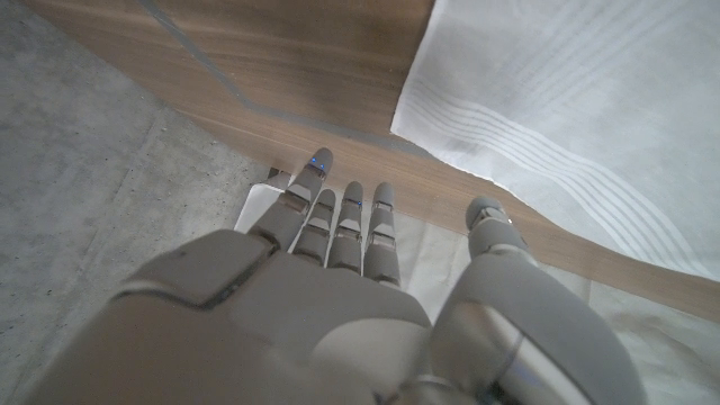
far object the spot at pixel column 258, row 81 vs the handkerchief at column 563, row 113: The spot at pixel column 258, row 81.
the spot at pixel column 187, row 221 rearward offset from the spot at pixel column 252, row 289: 405 mm.
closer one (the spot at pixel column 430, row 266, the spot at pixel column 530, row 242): The spot at pixel column 530, row 242.
